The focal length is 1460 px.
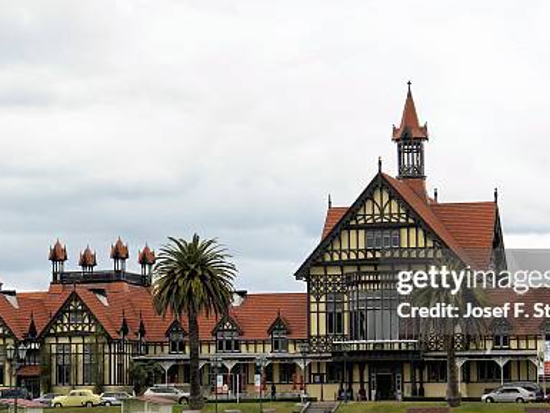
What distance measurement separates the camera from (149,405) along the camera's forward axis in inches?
2805

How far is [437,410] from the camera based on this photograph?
7430 cm

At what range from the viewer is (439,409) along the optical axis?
74864 millimetres

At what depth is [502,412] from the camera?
77.5 meters
